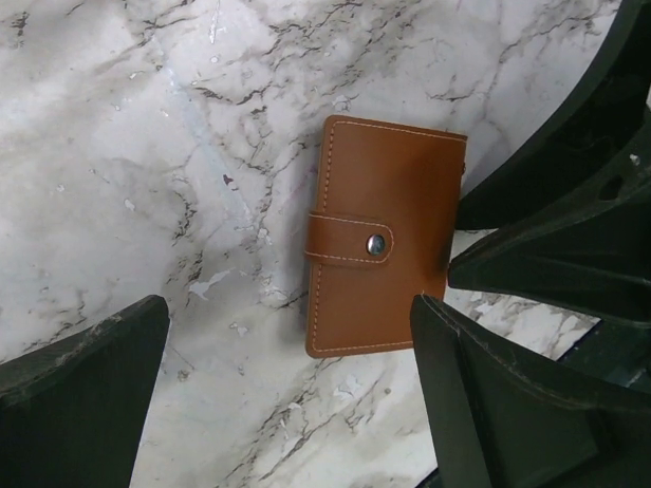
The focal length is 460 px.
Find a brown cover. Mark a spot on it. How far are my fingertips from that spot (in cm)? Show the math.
Where the fingertips would meet: pixel (290, 306), depth ≈ 14.9 cm
Brown cover: pixel (391, 168), depth ≈ 20.1 cm
Ahead = object depth - fingertip depth = 20.1 - 14.9 = 5.2 cm
Right of the fingertips ≈ 4.2 cm
Down from the fingertips ≈ -5.4 cm
Total distance = √(ahead² + right² + down²) = √(5.2² + 4.2² + (-5.4)²) = 8.6 cm
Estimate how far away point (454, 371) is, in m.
0.11
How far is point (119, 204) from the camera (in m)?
0.17
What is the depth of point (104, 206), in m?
0.17
